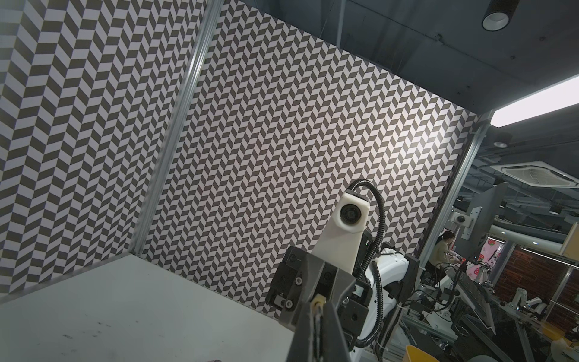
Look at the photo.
checking depth order, point (x=133, y=193) or point (x=103, y=103) nearer the camera?
That's point (x=103, y=103).
Give the depth of point (x=340, y=335) relative to the camera. Answer in mm.
About 73 millimetres from the camera.
Let me know the depth of point (x=376, y=112). Answer in mm.
The depth is 727 millimetres.
depth from camera for point (x=212, y=185)
Answer in mm.
767 millimetres, roughly.
Length of the straight line joining point (x=161, y=281) and point (x=340, y=335), in mm?
Approximately 811 millimetres.
Is the camera more than 1000 millimetres away from point (x=192, y=43)?
No
